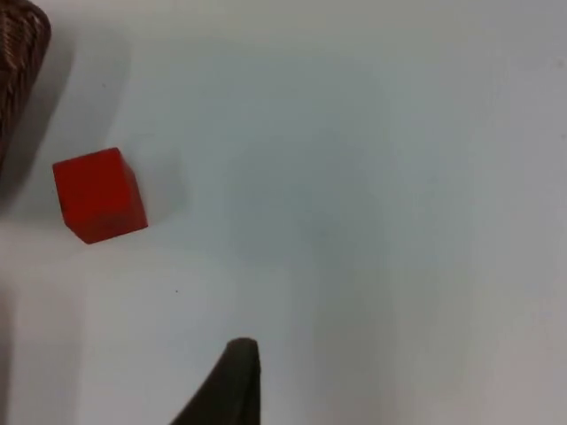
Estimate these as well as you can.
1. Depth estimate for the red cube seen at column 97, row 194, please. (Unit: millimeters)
387
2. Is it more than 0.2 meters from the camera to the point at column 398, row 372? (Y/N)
Y
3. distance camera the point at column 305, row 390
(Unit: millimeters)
383
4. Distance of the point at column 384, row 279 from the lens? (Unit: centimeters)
41.2
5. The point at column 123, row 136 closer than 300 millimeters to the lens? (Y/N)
N
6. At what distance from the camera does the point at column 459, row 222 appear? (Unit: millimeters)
428
